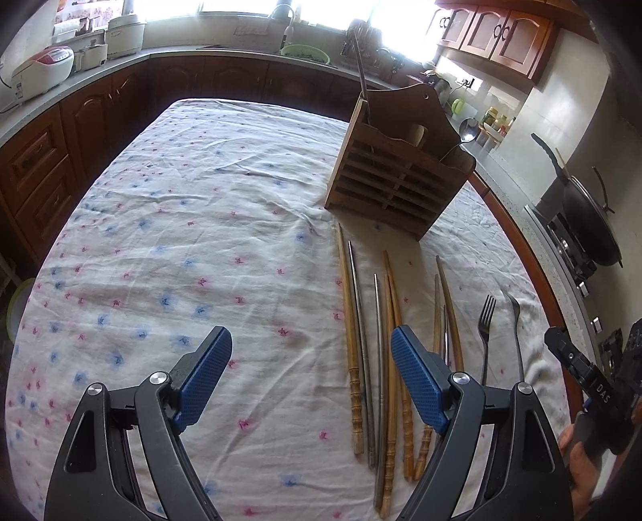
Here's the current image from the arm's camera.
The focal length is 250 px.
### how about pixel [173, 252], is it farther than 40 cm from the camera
No.

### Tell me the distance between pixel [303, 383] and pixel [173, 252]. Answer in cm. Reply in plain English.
The straight-line distance between pixel [303, 383] and pixel [173, 252] is 15.9 cm.

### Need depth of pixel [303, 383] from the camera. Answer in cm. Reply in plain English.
The estimated depth of pixel [303, 383] from the camera is 16.8 cm.

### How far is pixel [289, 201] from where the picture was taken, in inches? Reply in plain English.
Along the camera's viewing axis, pixel [289, 201] is 11.2 in out.

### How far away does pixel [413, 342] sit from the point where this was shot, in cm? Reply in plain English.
The camera sees pixel [413, 342] at a depth of 9.7 cm.

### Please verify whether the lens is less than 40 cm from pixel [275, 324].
Yes.

